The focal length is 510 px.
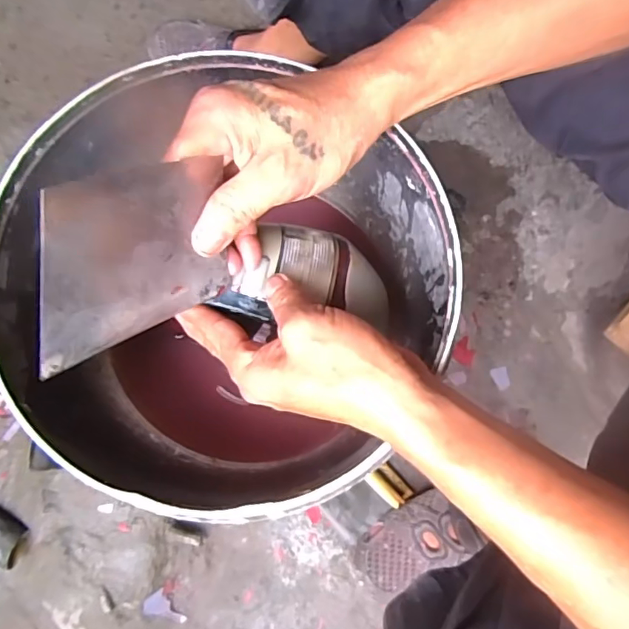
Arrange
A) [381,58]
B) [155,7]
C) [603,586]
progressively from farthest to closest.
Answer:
[155,7] → [381,58] → [603,586]

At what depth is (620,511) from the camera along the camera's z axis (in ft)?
0.77

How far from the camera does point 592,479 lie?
25.0cm

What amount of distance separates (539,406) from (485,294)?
16.3cm

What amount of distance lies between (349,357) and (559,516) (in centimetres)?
11.9

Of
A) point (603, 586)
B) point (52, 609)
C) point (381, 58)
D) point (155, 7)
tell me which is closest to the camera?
point (603, 586)

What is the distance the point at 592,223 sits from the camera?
70.8 cm

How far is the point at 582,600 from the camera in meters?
0.22

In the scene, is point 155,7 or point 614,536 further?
point 155,7

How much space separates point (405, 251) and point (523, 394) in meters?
0.35

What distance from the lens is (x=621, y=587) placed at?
0.22 m

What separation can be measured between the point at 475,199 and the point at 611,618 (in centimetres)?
58.9

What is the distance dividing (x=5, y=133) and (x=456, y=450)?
798 millimetres

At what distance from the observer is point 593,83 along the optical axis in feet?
1.24

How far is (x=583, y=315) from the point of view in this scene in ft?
2.24

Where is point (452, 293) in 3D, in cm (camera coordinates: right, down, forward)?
(8.9, -1.4, 32.6)

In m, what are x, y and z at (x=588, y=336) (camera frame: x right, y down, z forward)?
(0.368, 0.029, 0.679)

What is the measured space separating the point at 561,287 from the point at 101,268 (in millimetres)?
626

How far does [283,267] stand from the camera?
0.33 meters

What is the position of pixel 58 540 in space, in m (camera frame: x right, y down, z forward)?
(-0.311, 0.275, 0.616)

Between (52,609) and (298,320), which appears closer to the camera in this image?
(298,320)

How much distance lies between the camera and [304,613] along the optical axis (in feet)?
2.06

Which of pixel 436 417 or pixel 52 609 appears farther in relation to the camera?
pixel 52 609
